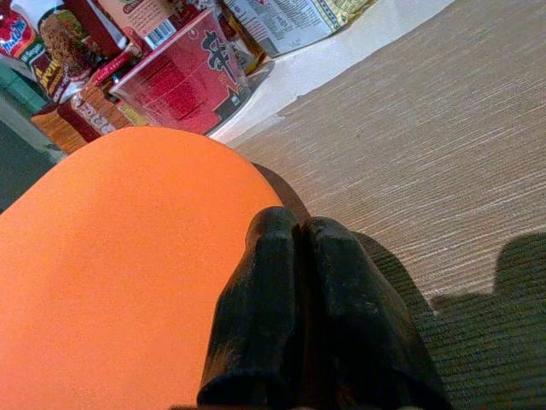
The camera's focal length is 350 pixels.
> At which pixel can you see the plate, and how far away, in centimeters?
(112, 257), 13.9 centimetres
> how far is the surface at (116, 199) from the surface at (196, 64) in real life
17.9 centimetres
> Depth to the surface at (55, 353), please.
12.1 centimetres
